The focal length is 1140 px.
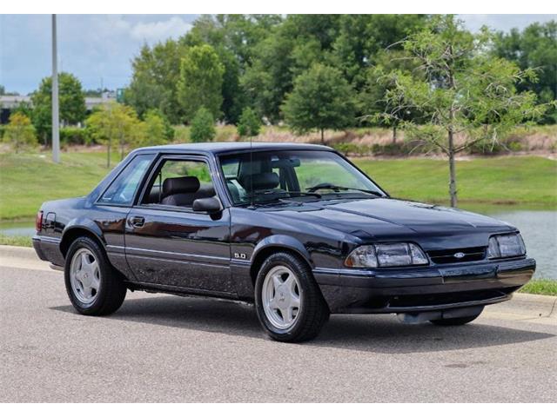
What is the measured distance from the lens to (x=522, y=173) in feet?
203

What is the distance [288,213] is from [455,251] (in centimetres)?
135

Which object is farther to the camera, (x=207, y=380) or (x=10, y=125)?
(x=10, y=125)

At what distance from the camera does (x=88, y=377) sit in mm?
7500

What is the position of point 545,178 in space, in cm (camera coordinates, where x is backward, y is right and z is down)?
(-6012, 1410, -159)

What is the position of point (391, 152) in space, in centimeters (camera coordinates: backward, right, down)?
(-7681, 761, -379)

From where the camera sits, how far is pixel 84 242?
1051 cm

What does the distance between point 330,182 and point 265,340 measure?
67.5 inches

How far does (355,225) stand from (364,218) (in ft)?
0.71

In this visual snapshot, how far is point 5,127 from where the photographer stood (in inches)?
3078

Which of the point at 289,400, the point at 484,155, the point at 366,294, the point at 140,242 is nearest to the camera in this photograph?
the point at 289,400

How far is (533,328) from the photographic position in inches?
374

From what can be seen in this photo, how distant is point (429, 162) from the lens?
70.4 metres

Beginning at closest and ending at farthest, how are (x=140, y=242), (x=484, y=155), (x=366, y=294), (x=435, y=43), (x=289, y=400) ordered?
1. (x=289, y=400)
2. (x=366, y=294)
3. (x=140, y=242)
4. (x=435, y=43)
5. (x=484, y=155)

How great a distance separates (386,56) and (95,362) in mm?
71233

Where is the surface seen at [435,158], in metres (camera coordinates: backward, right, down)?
(-70.62, 9.75, -3.11)

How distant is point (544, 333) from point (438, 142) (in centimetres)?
951

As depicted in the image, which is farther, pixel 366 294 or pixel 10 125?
pixel 10 125

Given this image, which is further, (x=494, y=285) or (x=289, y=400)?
(x=494, y=285)

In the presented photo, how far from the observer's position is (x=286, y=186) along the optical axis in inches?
384

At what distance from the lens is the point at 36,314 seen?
35.0 ft

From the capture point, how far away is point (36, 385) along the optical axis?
725cm

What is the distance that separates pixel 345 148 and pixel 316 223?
2770 inches
